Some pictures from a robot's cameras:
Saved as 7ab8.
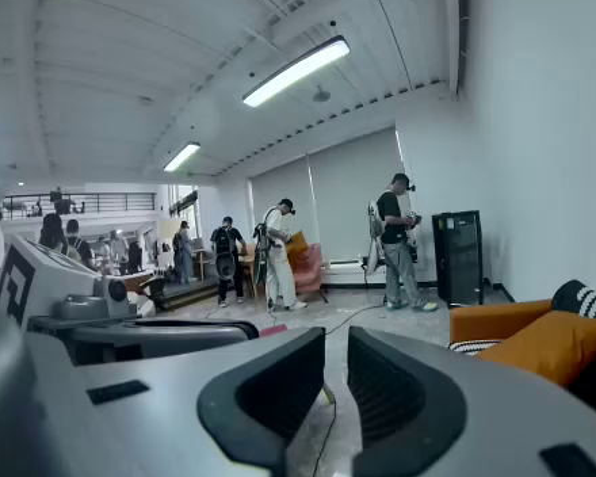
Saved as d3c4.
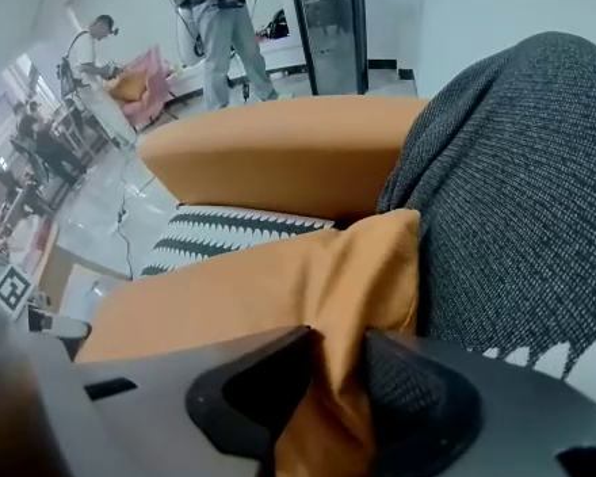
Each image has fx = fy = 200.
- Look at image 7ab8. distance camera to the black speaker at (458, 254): 1.66 meters
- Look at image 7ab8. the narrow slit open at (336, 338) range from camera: 1.94 meters
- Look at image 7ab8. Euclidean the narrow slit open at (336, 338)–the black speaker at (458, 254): 1.52 meters
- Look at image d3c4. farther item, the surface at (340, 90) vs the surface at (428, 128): the surface at (340, 90)
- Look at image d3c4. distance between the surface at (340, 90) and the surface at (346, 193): 1.23 meters
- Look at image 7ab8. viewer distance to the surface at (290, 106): 2.67 meters
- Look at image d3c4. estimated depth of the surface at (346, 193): 0.28 meters
